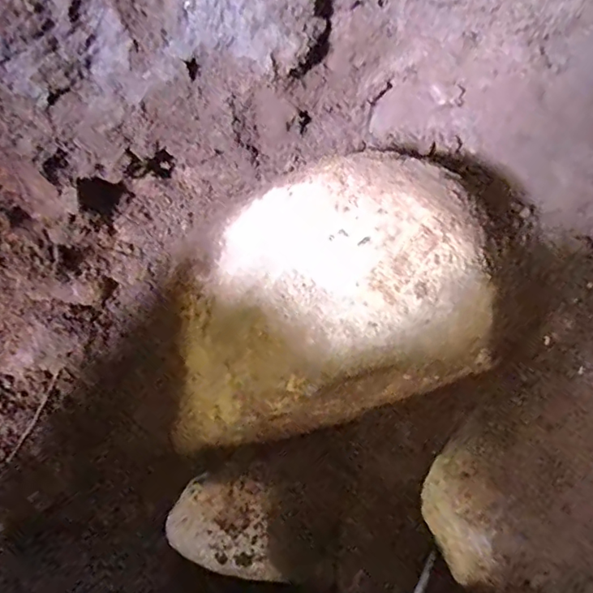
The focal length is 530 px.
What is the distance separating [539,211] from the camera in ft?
1.540

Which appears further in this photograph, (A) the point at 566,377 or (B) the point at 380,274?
(A) the point at 566,377

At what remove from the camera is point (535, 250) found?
462 millimetres

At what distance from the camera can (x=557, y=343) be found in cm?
44.4

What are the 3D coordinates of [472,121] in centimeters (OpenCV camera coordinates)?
(15.6, -15.6, 47.0)

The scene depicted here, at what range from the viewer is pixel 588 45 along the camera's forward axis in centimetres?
38.9

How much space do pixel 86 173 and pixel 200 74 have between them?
15.1 cm

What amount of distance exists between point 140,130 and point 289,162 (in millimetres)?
151

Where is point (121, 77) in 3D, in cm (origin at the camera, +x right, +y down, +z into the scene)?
(-14.6, -18.3, 44.1)

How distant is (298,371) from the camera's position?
1.378 feet

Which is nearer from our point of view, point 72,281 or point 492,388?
point 492,388

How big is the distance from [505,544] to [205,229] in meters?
0.393

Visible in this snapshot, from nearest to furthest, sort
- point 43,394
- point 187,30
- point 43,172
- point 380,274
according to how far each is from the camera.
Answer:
point 380,274, point 187,30, point 43,172, point 43,394

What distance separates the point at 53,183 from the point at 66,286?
4.21 inches

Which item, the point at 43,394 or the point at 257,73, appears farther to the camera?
the point at 43,394

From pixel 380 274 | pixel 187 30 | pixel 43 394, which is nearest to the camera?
pixel 380 274

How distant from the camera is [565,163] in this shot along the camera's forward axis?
0.439m

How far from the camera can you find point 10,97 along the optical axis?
43.5 centimetres

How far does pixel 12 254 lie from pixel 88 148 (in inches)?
5.33

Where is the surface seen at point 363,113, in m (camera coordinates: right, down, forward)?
(0.063, -0.174, 0.504)

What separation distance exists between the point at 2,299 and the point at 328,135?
36.1 centimetres

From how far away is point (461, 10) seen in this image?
16.07 inches

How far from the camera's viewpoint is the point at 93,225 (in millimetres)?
562
